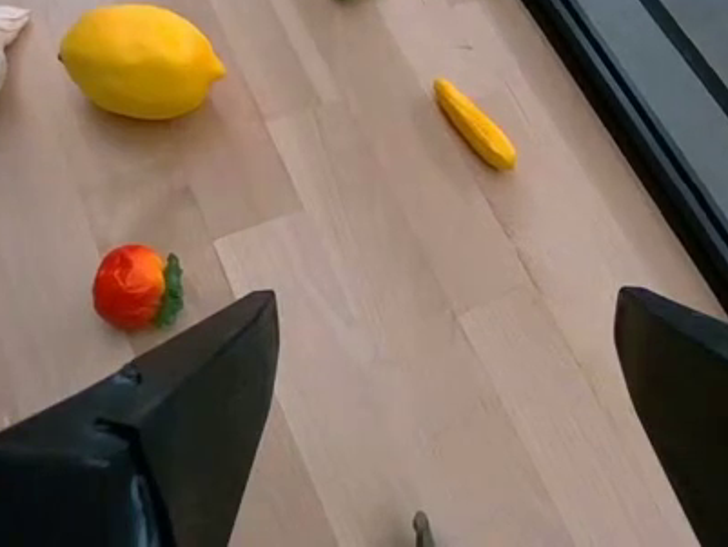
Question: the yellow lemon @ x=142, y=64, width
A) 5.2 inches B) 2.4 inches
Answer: B

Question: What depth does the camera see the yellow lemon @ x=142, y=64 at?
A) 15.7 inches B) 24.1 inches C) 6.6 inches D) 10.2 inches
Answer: D

